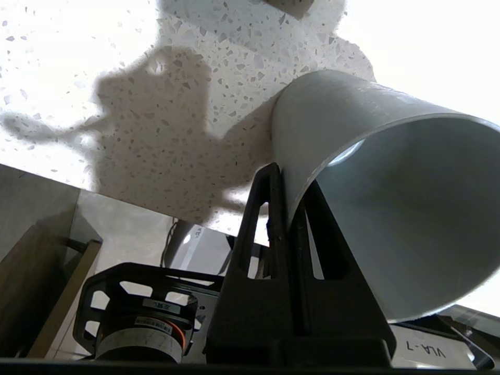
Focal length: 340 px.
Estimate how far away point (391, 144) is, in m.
0.185
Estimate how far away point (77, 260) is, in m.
1.293
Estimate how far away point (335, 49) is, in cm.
18.2
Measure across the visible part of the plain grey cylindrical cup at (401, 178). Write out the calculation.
True size: about 12.2 cm
Endpoints: (301, 77), (494, 272)
Size in pixels = sqrt((494 - 301)^2 + (272 - 77)^2) = 274 px
